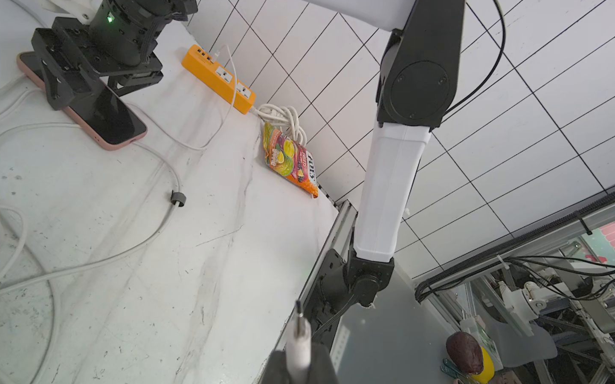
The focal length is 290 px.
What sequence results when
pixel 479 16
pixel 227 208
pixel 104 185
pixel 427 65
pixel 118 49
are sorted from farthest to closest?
pixel 479 16
pixel 227 208
pixel 104 185
pixel 118 49
pixel 427 65

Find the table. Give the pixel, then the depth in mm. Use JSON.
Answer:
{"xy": [129, 273], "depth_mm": 304}

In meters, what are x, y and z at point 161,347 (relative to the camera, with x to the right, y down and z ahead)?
(-0.156, 0.155, 0.291)

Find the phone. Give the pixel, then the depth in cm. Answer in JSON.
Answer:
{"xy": [117, 122], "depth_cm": 37.3}

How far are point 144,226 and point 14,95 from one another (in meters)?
0.20

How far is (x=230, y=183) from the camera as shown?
0.49 meters

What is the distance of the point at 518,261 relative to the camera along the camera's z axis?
69.2cm

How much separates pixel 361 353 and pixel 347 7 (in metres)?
0.50

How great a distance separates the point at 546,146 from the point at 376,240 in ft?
1.48

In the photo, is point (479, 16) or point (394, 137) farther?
point (479, 16)

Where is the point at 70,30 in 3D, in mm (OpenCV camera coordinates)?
(-236, -150, 272)

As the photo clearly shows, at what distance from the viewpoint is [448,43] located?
0.805 feet

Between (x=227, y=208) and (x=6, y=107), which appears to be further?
(x=227, y=208)

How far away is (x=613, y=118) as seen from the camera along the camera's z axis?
54.6cm

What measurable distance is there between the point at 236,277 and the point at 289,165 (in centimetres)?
27.7

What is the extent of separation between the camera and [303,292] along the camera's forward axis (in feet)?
1.59

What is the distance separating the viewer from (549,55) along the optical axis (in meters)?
0.53

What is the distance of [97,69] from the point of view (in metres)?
0.28

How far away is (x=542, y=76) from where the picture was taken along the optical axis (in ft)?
1.81

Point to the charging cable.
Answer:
(298, 353)
